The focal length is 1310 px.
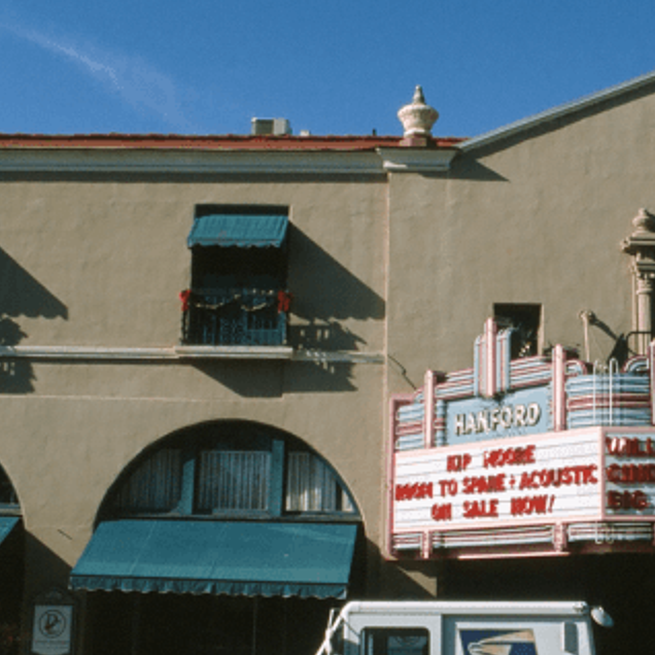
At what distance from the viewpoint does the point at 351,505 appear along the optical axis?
2099 centimetres

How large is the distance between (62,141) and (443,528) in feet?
33.2

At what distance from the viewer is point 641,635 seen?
20.6m

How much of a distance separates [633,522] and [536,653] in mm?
3664

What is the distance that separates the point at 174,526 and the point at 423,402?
4424 mm

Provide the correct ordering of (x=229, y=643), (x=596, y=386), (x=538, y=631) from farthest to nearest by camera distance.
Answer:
1. (x=229, y=643)
2. (x=596, y=386)
3. (x=538, y=631)

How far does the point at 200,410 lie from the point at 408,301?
149 inches

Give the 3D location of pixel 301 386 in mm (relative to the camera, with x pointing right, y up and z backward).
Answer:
(-407, -944, -21281)

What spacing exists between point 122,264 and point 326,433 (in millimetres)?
4444

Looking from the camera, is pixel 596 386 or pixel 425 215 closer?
pixel 596 386

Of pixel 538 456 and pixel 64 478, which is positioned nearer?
pixel 538 456

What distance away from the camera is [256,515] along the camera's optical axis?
69.2 feet

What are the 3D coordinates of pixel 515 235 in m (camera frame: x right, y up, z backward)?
(3.10, 1.51, -21.36)

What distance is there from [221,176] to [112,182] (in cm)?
185

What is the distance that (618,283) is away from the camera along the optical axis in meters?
21.0

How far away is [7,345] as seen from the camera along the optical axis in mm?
21842

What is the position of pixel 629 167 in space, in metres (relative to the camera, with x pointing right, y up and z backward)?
(5.02, 2.65, -21.47)

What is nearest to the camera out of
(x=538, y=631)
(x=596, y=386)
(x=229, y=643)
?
(x=538, y=631)

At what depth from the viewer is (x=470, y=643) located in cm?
1412

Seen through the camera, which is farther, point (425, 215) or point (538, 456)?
point (425, 215)

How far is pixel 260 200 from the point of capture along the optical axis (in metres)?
22.0

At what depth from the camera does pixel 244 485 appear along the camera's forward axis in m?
21.3

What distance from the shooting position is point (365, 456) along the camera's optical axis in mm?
20982
